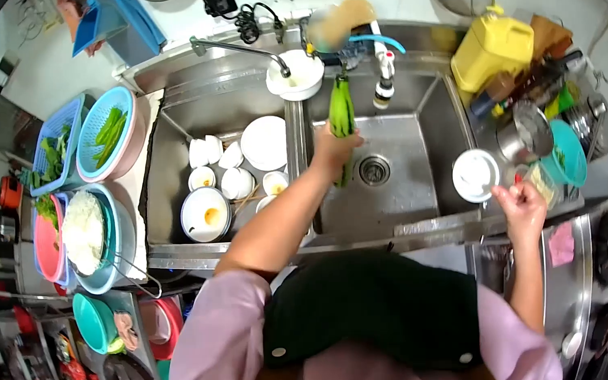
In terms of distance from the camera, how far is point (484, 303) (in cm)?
19.6

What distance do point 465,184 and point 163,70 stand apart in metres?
0.908

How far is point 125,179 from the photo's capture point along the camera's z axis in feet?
2.189

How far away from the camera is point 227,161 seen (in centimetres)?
90.9

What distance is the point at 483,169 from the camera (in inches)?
11.94

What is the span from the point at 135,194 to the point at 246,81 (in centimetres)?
54.6

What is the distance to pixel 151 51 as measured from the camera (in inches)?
20.16

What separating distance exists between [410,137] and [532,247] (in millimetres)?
728

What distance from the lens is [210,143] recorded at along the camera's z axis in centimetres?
88.1

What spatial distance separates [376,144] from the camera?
91.1 cm

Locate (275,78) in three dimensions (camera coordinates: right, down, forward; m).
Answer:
(-0.084, -0.306, 0.639)

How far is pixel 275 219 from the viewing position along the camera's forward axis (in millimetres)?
353

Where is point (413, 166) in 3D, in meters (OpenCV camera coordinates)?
(0.409, -0.089, 0.870)

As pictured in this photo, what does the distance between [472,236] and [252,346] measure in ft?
1.988

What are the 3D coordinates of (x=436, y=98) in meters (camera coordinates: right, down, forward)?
(0.447, -0.315, 0.721)

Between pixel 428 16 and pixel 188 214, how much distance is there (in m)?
1.033

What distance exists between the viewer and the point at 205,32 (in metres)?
0.561

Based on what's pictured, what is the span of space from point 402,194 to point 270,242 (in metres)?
0.652
